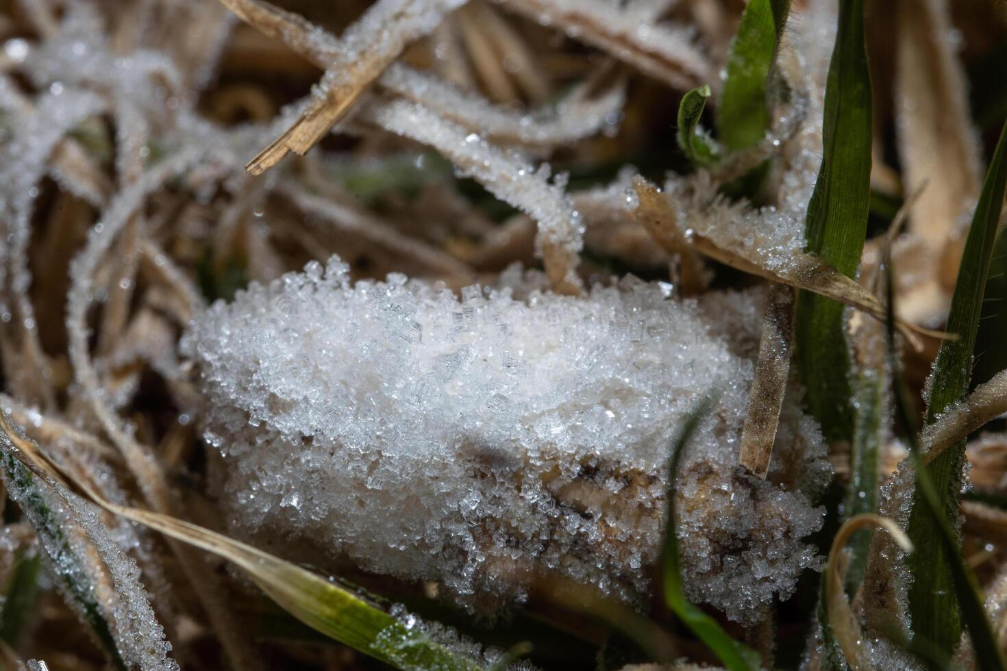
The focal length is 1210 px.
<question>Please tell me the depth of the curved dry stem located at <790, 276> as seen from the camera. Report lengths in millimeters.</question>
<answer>70 millimetres</answer>
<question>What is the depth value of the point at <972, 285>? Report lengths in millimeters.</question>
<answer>68 millimetres</answer>
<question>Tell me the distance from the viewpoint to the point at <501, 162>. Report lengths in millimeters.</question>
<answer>80 millimetres</answer>
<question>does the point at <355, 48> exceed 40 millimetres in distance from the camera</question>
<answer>Yes</answer>
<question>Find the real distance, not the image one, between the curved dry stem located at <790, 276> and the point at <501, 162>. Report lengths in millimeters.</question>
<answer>21 millimetres</answer>
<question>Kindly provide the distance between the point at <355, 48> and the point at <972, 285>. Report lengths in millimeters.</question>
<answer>43 millimetres</answer>
